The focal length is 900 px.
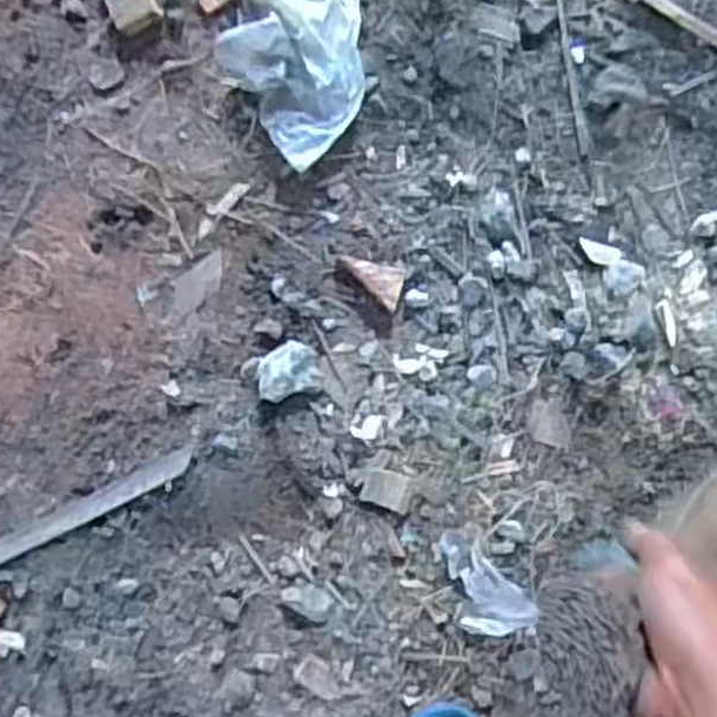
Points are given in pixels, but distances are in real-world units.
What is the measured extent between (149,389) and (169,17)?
1.152 feet

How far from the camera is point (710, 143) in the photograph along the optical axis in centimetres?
86.0

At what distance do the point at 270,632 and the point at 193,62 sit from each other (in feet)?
1.795

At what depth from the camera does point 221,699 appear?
2.829 feet

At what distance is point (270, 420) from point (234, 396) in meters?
0.042

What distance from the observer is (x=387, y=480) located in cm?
85.6

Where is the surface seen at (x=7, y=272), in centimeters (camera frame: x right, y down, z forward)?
(-33.1, -8.1, 86.8)

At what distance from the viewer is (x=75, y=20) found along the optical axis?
87.4 cm

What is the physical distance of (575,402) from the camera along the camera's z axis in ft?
2.821

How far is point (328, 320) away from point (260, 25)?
0.272m

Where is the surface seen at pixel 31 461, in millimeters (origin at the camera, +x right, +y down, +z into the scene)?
(-311, 98, 867)

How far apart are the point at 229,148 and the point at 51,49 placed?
0.192 m

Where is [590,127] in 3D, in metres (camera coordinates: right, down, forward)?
(0.221, -0.219, 0.855)

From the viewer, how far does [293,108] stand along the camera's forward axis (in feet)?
2.790

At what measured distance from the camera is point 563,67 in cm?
85.6

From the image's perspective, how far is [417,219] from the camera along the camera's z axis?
869 millimetres

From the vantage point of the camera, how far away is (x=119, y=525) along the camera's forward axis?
33.87 inches

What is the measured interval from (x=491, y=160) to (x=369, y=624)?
0.459m

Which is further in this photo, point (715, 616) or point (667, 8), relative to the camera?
point (667, 8)

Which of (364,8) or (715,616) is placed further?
(364,8)

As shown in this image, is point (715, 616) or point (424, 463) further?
point (424, 463)
